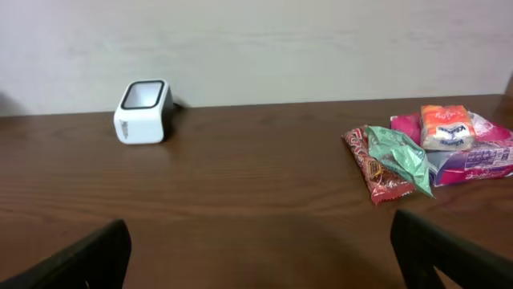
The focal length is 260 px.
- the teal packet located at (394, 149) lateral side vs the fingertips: Right
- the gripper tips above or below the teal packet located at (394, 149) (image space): Below
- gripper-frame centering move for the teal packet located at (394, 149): Right: 19cm, down: 8cm
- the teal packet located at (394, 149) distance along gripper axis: 24cm
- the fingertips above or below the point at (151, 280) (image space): Above
